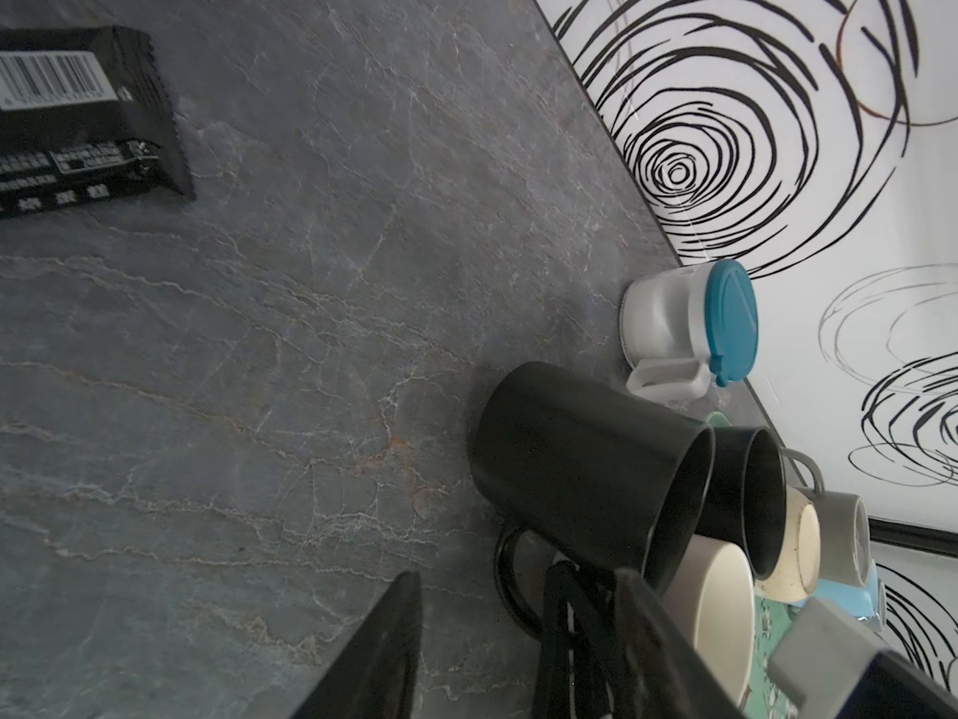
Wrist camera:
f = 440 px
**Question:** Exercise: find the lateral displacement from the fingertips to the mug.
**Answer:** Right: 1.3 in.

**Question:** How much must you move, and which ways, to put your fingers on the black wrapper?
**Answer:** Left: 5.6 in, up: 3.3 in, forward: 3.1 in.

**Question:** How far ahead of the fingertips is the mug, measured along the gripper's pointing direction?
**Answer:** 3.3 in.

